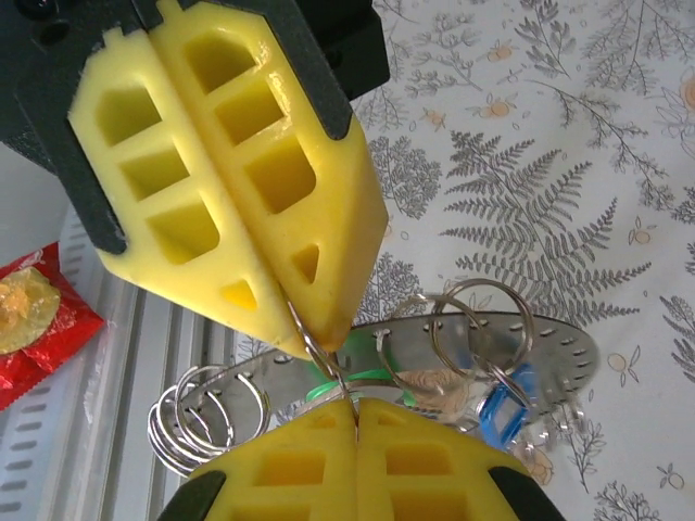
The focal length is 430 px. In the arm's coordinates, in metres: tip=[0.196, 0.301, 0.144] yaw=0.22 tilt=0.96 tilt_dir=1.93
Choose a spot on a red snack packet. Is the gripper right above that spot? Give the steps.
Red snack packet: at (76, 322)
Going straight down, the gripper lands at: (409, 461)
Error right in the picture ≈ -0.206 m
Error up in the picture ≈ 0.086 m
Picture right, in the arm's axes = (cos(yaw), sin(yaw)) = (cos(0.22), sin(0.22)) = (0.976, 0.218)
Picture up, in the arm's axes = (-sin(yaw), cos(yaw)) = (-0.218, 0.976)
Move = error right × picture right + error up × picture up = -0.206 × (0.976, 0.218) + 0.086 × (-0.218, 0.976) = (-0.220, 0.039) m
Target = tip + move = (0.196, 0.301) + (-0.220, 0.039) = (-0.024, 0.340) m
Distance to move = √((-0.220)² + 0.039²) = 0.223 m
Lined up (within 0.02 m)? 0.223 ≥ 0.02, so no
